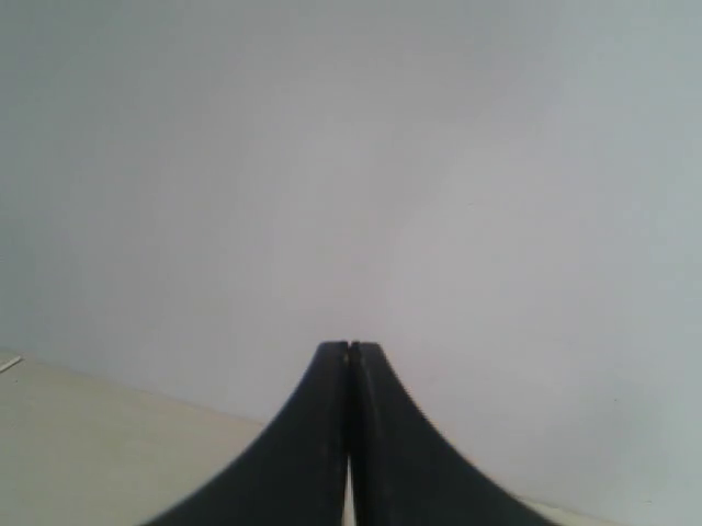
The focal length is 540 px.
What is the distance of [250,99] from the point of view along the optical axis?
1.961 ft

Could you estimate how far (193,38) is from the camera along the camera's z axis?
58.0 centimetres

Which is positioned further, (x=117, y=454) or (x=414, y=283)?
(x=414, y=283)

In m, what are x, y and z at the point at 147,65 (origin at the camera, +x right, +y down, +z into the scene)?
(-0.218, -0.188, 0.589)

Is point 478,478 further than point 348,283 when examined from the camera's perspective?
No

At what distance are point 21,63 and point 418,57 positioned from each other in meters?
0.431

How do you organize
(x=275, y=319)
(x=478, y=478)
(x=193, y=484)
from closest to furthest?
(x=478, y=478), (x=193, y=484), (x=275, y=319)

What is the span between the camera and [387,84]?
0.583 metres

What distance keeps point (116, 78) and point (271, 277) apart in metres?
0.283

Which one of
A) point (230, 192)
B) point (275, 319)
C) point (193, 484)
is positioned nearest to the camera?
point (193, 484)

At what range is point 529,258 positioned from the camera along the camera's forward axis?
2.134 ft

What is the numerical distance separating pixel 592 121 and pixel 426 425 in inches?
23.08

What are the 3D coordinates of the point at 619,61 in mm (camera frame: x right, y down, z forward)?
(279, -183, 564)

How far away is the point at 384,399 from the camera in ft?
0.296

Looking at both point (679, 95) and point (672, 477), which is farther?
point (672, 477)

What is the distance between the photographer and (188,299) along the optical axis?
2.210ft

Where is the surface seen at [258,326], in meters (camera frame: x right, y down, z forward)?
(-0.114, 0.111, 0.682)

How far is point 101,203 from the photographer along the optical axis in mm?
644

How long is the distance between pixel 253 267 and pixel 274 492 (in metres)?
0.610

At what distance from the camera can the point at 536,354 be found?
0.682 metres

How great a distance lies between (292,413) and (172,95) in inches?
22.76

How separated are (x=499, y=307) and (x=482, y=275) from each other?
0.156ft

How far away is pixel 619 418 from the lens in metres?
0.698
